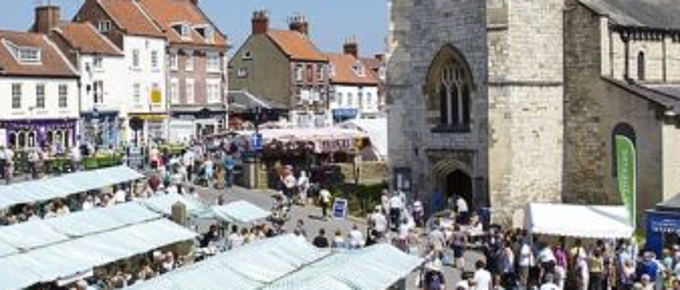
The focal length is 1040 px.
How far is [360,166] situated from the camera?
4549cm

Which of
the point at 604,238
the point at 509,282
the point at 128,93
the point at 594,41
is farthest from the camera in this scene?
the point at 128,93

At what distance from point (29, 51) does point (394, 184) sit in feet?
66.2

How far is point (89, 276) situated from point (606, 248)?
14.9 m

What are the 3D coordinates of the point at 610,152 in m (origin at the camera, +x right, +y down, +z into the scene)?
(9.29, 0.24, 37.64)

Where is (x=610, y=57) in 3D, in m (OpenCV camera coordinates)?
(9.43, -3.10, 38.15)

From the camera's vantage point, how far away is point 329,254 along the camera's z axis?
21.5m

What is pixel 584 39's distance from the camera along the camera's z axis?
38.0 metres

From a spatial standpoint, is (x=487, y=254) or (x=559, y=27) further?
(x=559, y=27)

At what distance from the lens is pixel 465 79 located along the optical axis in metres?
37.9

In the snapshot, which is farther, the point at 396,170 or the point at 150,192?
the point at 396,170

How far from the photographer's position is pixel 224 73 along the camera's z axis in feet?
210

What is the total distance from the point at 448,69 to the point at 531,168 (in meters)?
4.57

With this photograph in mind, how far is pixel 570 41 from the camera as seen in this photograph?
38.3 metres

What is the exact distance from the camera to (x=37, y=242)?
21.2 m

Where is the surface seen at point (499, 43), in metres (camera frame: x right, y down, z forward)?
(5.36, -3.47, 36.35)

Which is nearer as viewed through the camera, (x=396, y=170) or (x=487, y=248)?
(x=487, y=248)

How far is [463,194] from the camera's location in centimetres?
3909

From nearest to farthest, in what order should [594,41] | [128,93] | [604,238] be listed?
[604,238], [594,41], [128,93]

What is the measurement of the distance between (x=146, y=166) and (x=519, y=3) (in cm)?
1628

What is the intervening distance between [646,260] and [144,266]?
11179mm

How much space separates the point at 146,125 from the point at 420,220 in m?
25.9

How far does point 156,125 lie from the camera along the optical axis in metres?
58.1
